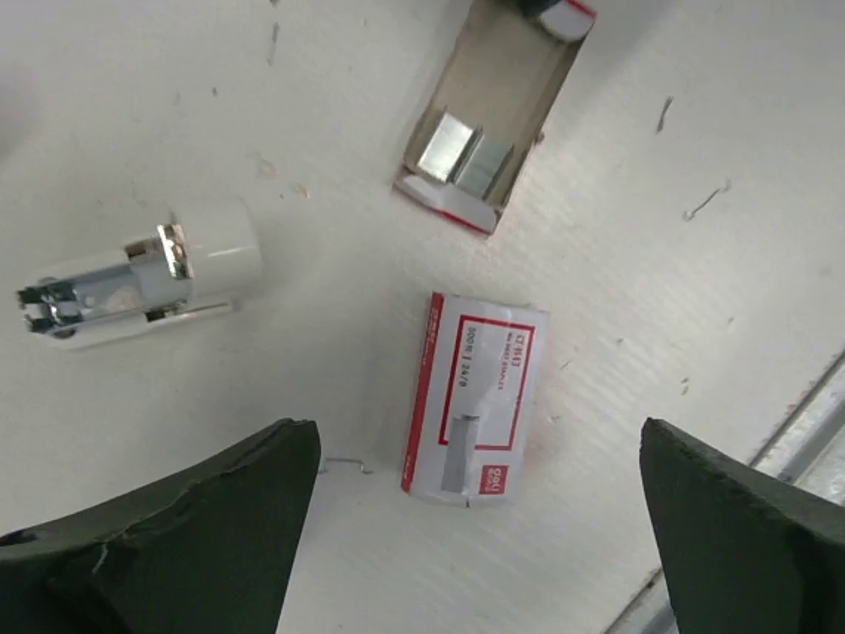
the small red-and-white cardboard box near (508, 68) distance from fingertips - 4.9 inches
